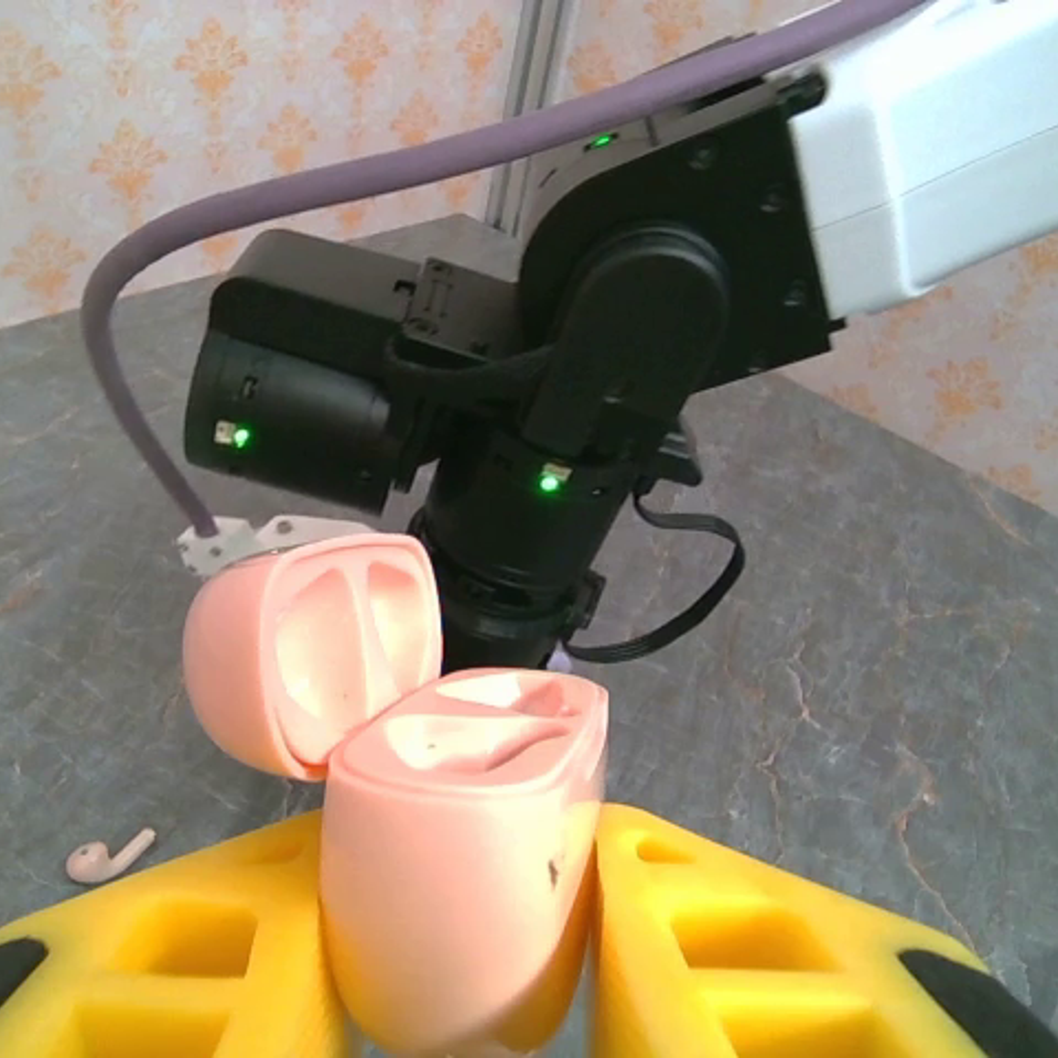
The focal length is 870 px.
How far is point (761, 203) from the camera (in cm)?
17.5
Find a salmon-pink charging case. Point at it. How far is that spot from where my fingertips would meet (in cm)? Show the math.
Where the fingertips would meet: at (467, 851), depth ~ 9.4 cm
Salmon-pink charging case: at (499, 957), depth ~ 6.5 cm
Forward = object depth - fingertip depth = 6.5 - 9.4 = -2.9 cm
Right of the fingertips ~ 0.2 cm
Down from the fingertips ~ -0.2 cm
Distance = sqrt(forward**2 + right**2 + down**2) = sqrt((-2.9)**2 + 0.2**2 + (-0.2)**2) = 2.9 cm
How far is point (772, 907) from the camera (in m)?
0.070
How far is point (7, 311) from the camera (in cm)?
61.3
